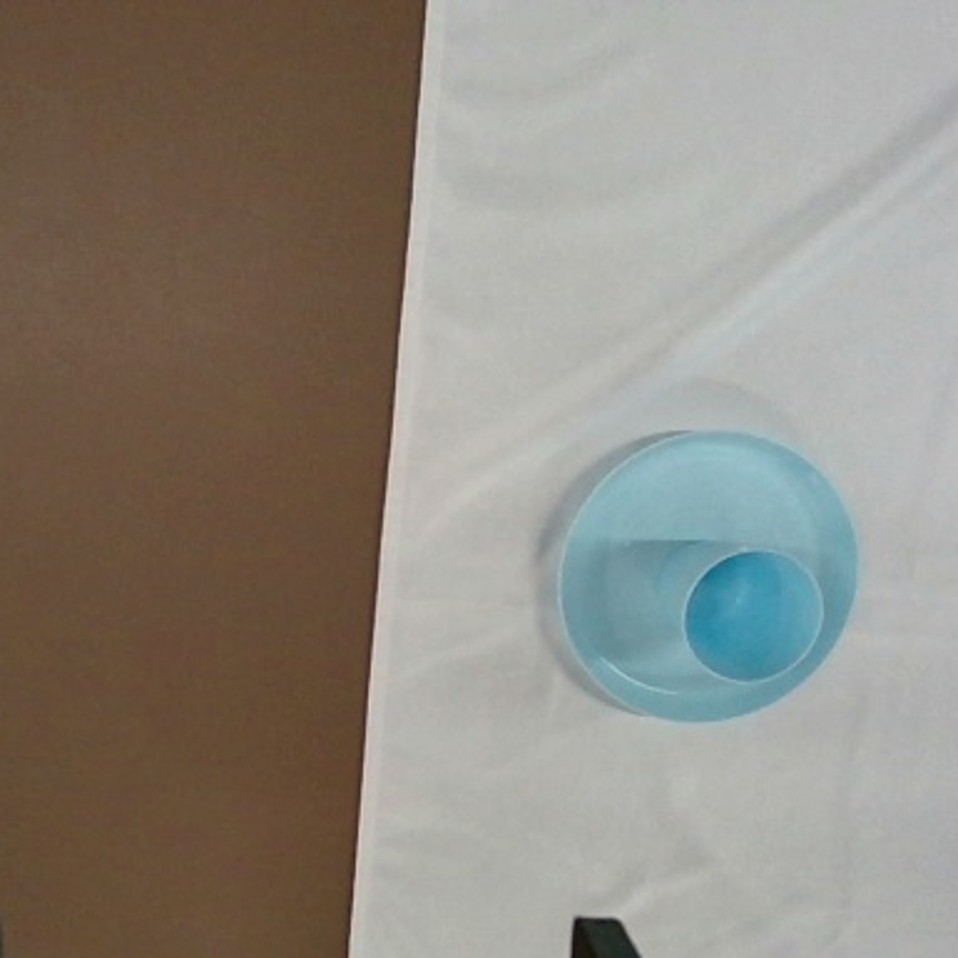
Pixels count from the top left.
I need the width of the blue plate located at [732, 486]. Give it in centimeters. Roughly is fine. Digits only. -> 18
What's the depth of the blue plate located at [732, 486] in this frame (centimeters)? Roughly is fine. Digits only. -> 59
